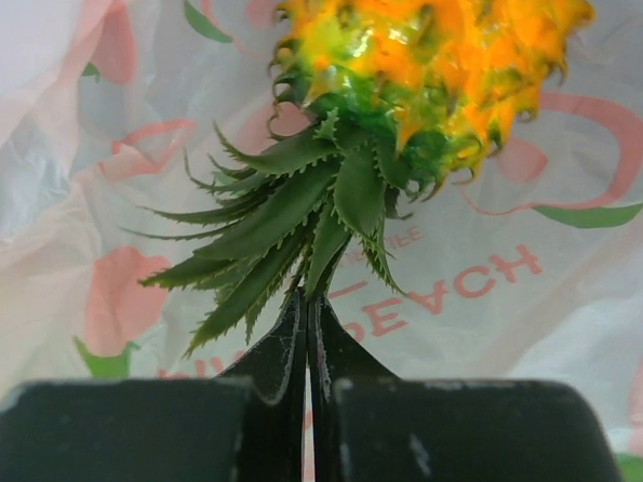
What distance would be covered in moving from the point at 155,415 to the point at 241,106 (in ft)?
0.848

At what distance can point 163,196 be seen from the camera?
0.953 feet

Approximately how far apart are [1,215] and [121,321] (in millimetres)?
135

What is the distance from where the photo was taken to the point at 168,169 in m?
0.287

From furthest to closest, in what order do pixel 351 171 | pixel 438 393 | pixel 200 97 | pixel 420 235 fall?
pixel 200 97
pixel 420 235
pixel 351 171
pixel 438 393

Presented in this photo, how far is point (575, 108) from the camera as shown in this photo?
0.223m

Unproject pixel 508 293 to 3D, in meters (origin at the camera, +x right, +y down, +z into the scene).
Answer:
(0.108, 0.030, 0.244)

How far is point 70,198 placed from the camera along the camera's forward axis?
0.309 m

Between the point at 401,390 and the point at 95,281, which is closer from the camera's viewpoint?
the point at 401,390

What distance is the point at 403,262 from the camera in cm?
25.6

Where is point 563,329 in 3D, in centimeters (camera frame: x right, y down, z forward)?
(13.7, 5.0, 24.0)

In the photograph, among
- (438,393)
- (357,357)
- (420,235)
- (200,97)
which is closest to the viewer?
(438,393)

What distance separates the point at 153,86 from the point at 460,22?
0.750ft

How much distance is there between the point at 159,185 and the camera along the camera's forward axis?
0.952 ft

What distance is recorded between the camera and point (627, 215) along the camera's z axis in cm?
22.4

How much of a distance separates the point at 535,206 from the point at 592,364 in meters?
0.096

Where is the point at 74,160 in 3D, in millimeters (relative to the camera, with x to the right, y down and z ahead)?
(-181, -59, 305)

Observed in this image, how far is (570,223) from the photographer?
231 mm

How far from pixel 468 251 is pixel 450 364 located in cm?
7.1

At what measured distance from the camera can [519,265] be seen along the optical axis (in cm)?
24.1

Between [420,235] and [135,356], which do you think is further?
[135,356]

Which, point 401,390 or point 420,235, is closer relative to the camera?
point 401,390

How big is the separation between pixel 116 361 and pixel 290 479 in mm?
282
